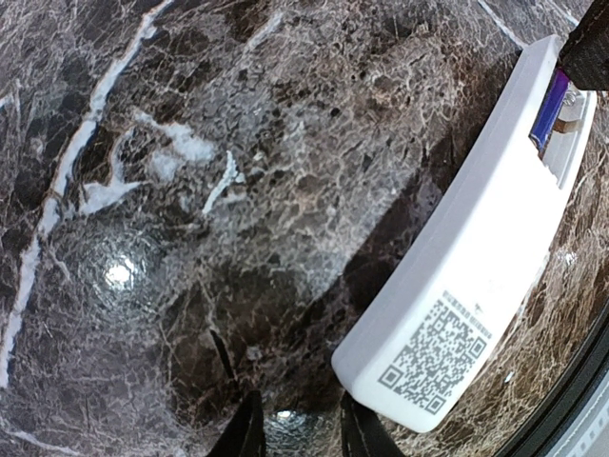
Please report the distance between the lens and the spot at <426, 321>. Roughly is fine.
75 mm
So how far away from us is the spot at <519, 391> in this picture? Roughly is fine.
115 mm
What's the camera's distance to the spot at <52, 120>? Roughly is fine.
77 mm
